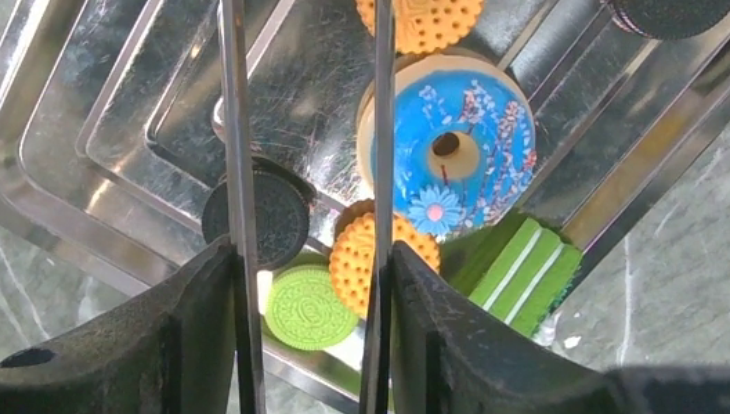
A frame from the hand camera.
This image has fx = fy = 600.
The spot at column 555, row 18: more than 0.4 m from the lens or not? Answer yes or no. no
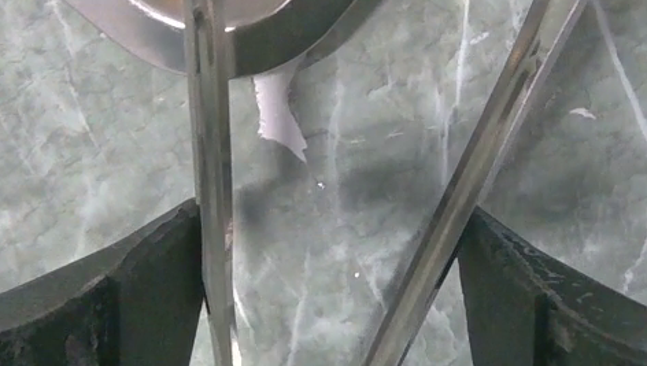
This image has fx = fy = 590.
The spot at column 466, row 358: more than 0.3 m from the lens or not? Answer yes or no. no
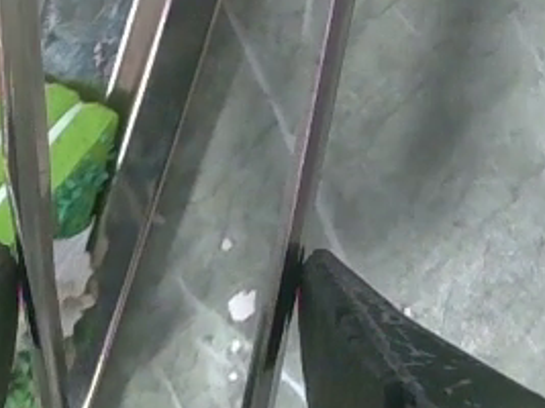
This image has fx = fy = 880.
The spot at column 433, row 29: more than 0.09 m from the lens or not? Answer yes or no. yes
